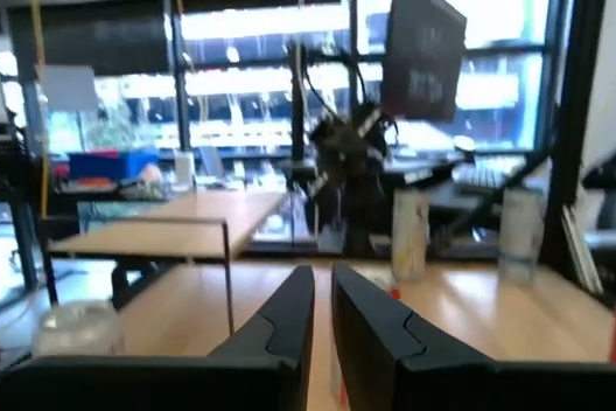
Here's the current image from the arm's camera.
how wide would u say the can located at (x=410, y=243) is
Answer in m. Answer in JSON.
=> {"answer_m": 0.058}
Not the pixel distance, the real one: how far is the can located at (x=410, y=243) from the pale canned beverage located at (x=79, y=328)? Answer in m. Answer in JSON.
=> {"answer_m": 0.513}
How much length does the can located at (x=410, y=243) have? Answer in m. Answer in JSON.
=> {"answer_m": 0.157}
